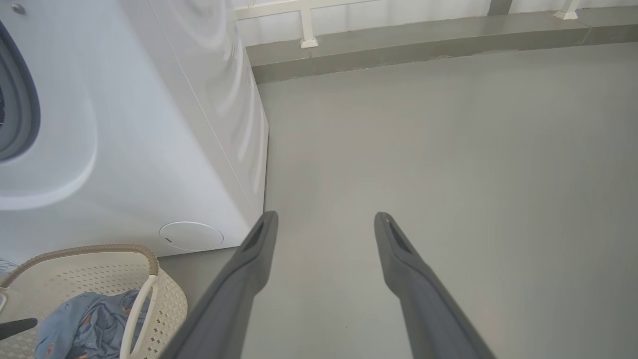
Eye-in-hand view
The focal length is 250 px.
Depth reading at point (510, 137)? Tell me briefly. -> Close to 651mm.
Depth reading at point (291, 207)? Tell me briefly. -> Close to 584mm.
Depth reading at point (340, 122)? Tell me briefly. -> Close to 780mm.
Depth reading at point (82, 40)? Tell me briefly. -> Close to 214mm.
Depth reading at point (558, 280)? Tell me briefly. -> Close to 416mm.
Depth reading at point (194, 260)? Tell me briefly. -> Close to 515mm.
Give the depth of point (59, 15) relative to the camera. Tell me briefly. -> Depth: 199mm.
Give me the direct distance from point (291, 207) to point (59, 15). Answer in a sentence. -> That's roughly 455mm.
